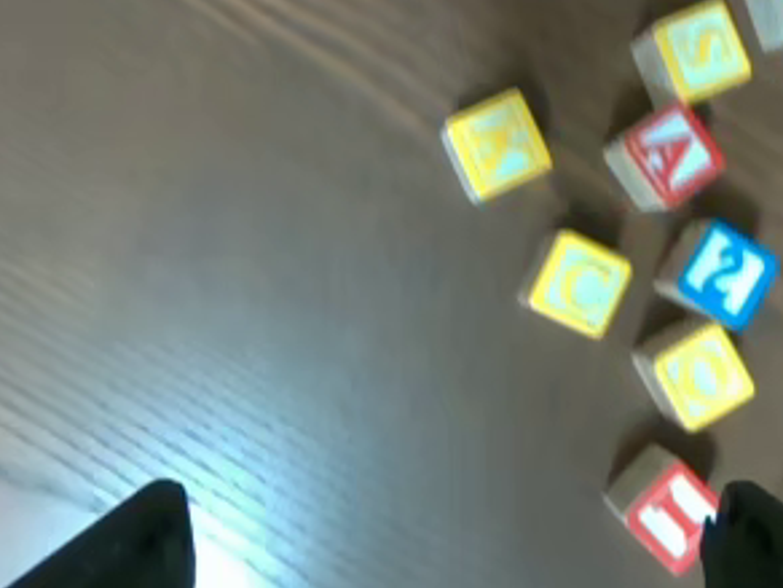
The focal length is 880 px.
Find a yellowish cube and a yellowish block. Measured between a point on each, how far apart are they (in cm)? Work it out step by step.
Yellowish cube: at (577, 285), depth ~ 31.7 cm
Yellowish block: at (690, 366), depth ~ 31.8 cm
Difference in the image plane ~ 5.1 cm
Depth difference = 31.8 - 31.7 = 0.1 cm
Distance = sqrt(difference in the image plane**2 + depth difference**2) = sqrt(5.1**2 + 0.1**2) = 5.1 cm
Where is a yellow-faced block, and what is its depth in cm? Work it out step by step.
Position in the image: (690, 57)
Edges: (642, 76), (738, 36)
Span in pixels = sqrt((738 - 642)**2 + (76 - 36)**2) = 104 px
True span ~ 3.8 cm
Distance = focal length * true span / span in pixels = 880 * 3.8 / 104 = 32.2 cm
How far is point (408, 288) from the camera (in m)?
0.343
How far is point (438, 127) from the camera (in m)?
0.345
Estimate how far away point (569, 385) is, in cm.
34.6
